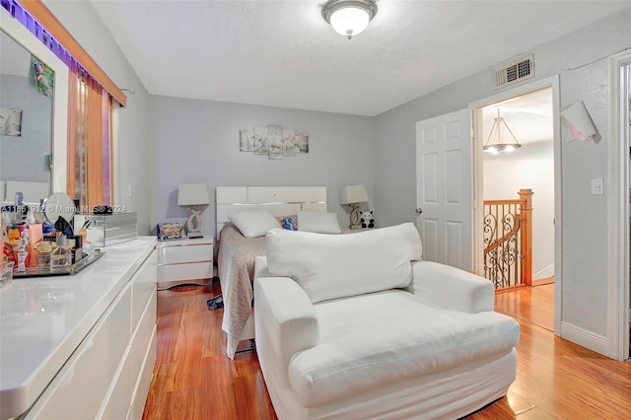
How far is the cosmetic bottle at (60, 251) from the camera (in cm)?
110.8
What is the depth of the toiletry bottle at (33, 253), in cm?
114.7
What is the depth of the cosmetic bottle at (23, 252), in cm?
108.3
